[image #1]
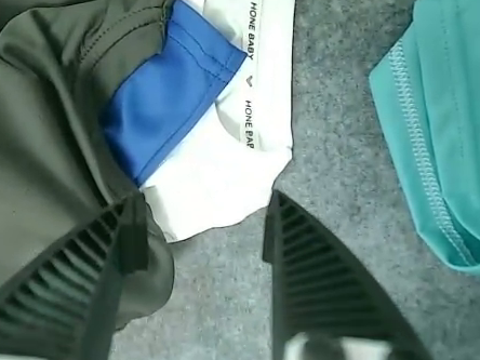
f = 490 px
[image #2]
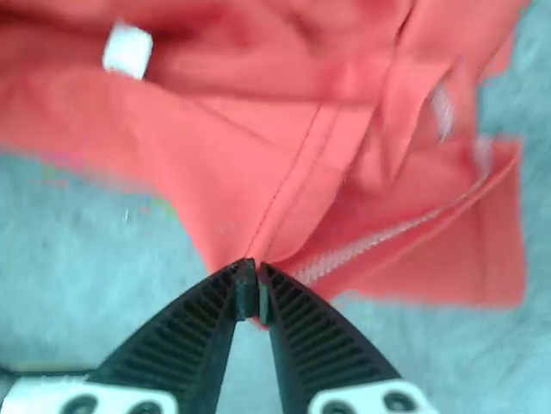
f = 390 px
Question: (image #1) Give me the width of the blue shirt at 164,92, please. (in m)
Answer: 0.042 meters.

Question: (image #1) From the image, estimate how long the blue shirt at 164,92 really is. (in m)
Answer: 0.080 meters.

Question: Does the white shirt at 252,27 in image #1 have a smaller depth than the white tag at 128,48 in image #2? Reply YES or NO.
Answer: NO.

